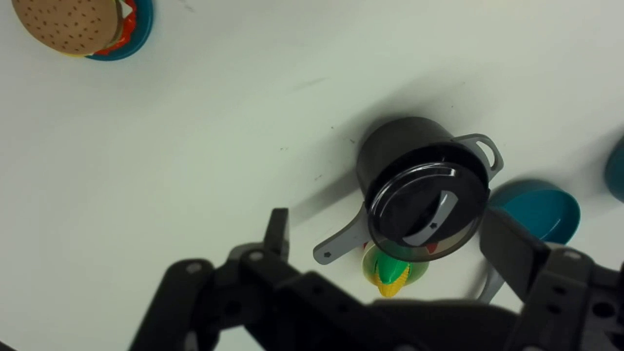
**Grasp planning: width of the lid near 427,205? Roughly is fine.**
approx. 11 centimetres

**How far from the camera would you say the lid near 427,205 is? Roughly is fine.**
approx. 32 centimetres

